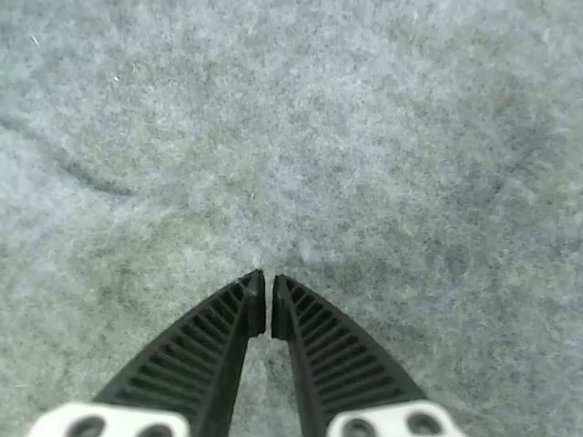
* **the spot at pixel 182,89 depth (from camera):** 152 mm
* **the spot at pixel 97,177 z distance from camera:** 145 mm
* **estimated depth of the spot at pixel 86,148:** 146 mm
